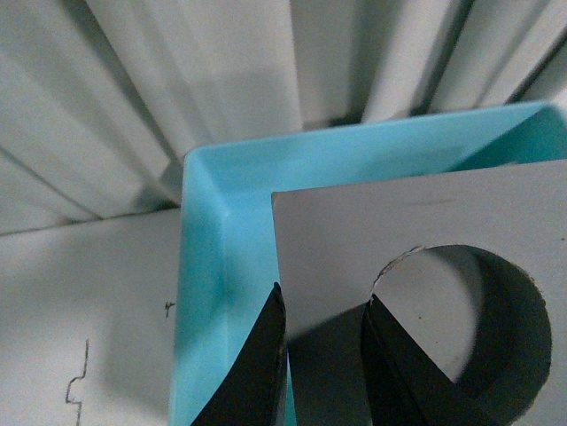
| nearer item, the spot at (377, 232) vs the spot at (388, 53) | the spot at (377, 232) |
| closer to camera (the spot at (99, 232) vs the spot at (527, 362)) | the spot at (527, 362) |
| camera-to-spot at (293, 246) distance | 94 millimetres |
